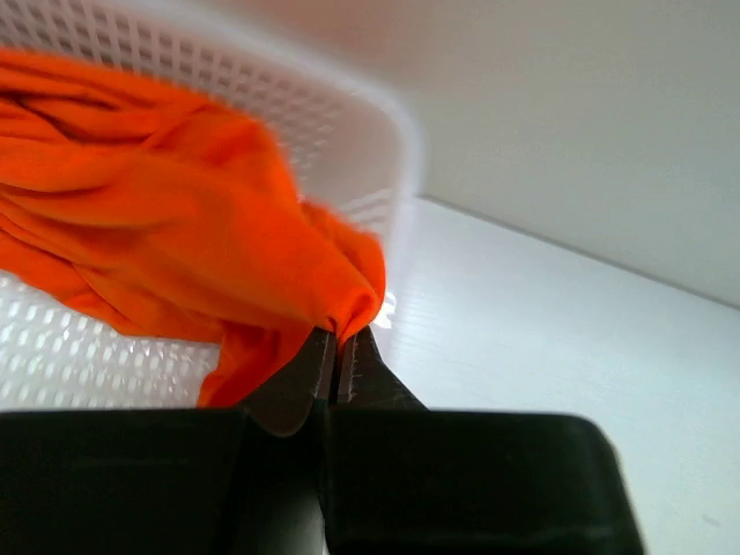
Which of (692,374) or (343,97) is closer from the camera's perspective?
(343,97)

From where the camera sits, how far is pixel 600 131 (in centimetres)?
25.0

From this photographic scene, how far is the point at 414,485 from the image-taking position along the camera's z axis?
31mm

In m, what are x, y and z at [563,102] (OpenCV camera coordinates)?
(0.106, -0.094, 0.235)

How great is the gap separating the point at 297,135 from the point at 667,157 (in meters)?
0.220

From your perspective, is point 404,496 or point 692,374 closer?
point 404,496

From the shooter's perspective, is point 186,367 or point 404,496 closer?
point 404,496

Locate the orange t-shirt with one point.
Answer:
(174, 231)

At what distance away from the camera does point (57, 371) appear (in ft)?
0.879

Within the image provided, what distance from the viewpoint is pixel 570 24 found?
0.189 metres

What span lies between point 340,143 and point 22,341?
22.2 cm

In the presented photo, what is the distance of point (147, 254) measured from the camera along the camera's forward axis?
8.79 inches

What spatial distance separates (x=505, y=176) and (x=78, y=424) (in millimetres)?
323

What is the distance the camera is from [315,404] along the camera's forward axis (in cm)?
8.1

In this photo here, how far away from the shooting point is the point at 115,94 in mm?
242

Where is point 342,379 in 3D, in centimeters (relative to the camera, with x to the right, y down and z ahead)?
(-0.4, 2.1, 9.6)

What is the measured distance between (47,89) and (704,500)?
613 mm

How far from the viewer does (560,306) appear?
40.2 centimetres
